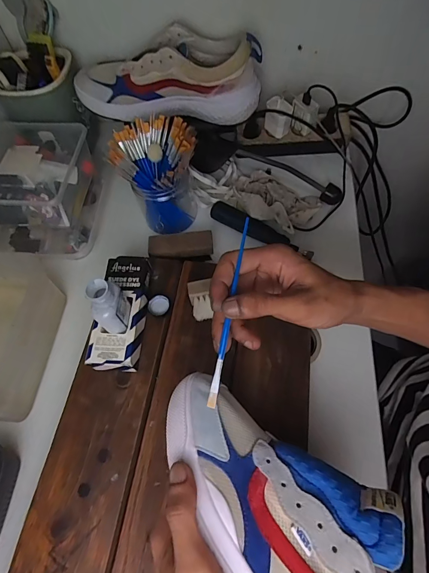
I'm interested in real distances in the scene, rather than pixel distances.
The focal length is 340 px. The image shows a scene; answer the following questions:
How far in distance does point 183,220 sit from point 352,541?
1.495 feet

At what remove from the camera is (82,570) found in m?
0.335

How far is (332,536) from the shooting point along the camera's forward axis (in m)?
0.242

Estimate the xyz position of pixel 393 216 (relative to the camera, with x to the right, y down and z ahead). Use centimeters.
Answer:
(51.0, -20.0, 97.3)

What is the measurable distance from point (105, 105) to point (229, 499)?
0.573 m

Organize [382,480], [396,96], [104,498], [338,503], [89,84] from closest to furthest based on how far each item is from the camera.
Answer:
[338,503]
[104,498]
[382,480]
[89,84]
[396,96]

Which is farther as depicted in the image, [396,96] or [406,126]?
[406,126]

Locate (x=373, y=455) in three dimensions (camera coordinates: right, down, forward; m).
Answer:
(0.199, 0.212, 0.428)

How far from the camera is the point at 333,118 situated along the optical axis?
568 mm

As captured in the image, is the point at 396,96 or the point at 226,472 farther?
the point at 396,96

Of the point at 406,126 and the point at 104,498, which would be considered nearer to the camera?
the point at 104,498

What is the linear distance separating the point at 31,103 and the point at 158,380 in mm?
516

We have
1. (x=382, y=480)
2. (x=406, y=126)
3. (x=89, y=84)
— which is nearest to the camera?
(x=382, y=480)

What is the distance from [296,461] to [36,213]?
502mm

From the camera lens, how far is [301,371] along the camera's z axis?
1.314ft

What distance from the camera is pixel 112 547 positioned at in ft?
1.122

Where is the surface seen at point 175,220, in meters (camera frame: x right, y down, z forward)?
(-0.063, -0.108, 0.558)

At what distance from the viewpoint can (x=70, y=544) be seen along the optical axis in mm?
343

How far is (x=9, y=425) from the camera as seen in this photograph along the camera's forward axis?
0.437 metres

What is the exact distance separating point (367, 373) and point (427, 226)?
0.727m

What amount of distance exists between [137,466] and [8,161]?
46.8 centimetres

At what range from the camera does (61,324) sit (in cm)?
49.7

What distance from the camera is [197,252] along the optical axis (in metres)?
0.501
